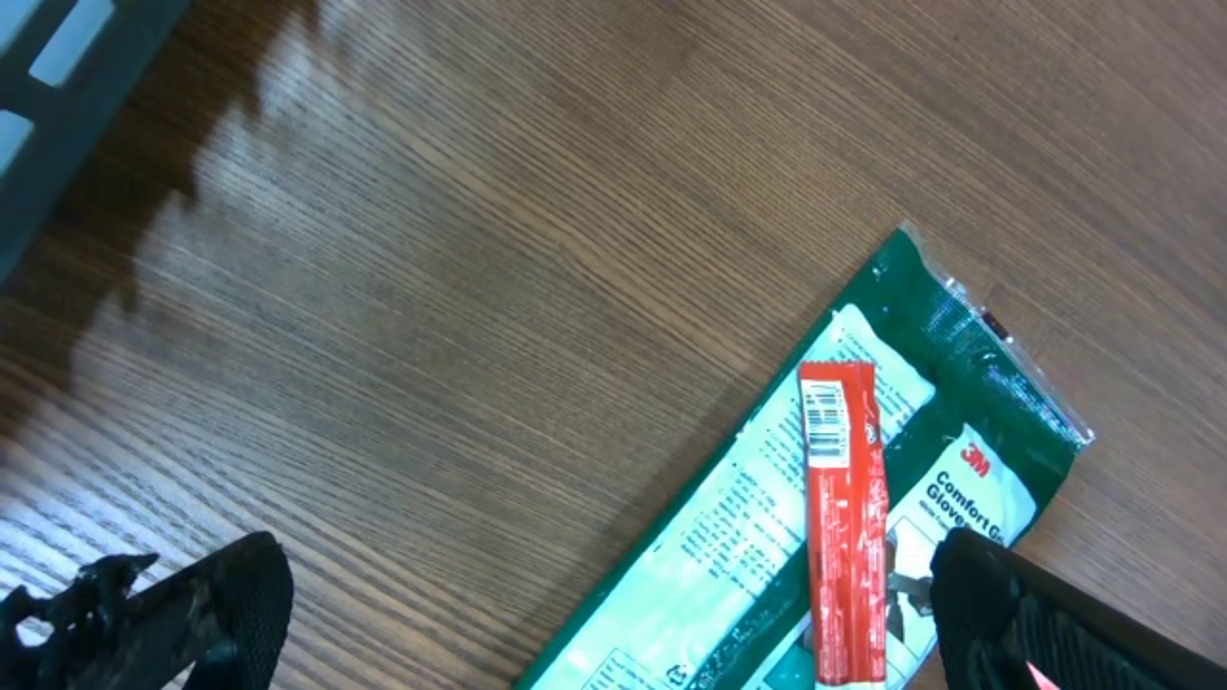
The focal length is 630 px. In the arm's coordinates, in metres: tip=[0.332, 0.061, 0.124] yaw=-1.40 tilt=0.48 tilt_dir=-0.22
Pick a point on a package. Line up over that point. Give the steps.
Package: at (693, 620)
Going straight down, the gripper lands at: (539, 432)
Error right in the picture: about 0.057 m
Error up in the picture: about -0.070 m
Picture right, in the arm's axes = (cos(yaw), sin(yaw)) = (cos(-1.40), sin(-1.40)) = (0.170, -0.985)
Picture up, in the arm's axes = (-sin(yaw), cos(yaw)) = (0.985, 0.170)
Move = error right * picture right + error up * picture up = 0.057 * (0.170, -0.985) + (-0.070) * (0.985, 0.170) = (-0.059, -0.068) m
Target = tip + move = (0.332, 0.061) + (-0.059, -0.068) = (0.273, -0.007) m
Distance to move = sqrt((-0.059)^2 + (-0.068)^2) = 0.090 m
Lined up before the move (within 0.02 m)? 0.090 >= 0.02, so no
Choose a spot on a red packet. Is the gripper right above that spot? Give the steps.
Red packet: at (846, 472)
Going straight down, the gripper lands at: (539, 432)
Error right in the picture: about 0.110 m
Error up in the picture: about -0.013 m
Picture right, in the arm's axes = (cos(yaw), sin(yaw)) = (cos(-1.40), sin(-1.40)) = (0.170, -0.985)
Picture up, in the arm's axes = (-sin(yaw), cos(yaw)) = (0.985, 0.170)
Move = error right * picture right + error up * picture up = 0.110 * (0.170, -0.985) + (-0.013) * (0.985, 0.170) = (0.006, -0.111) m
Target = tip + move = (0.332, 0.061) + (0.006, -0.111) = (0.338, -0.050) m
Distance to move = sqrt(0.006^2 + (-0.111)^2) = 0.111 m
Lined up (within 0.02 m)? 0.111 >= 0.02, so no
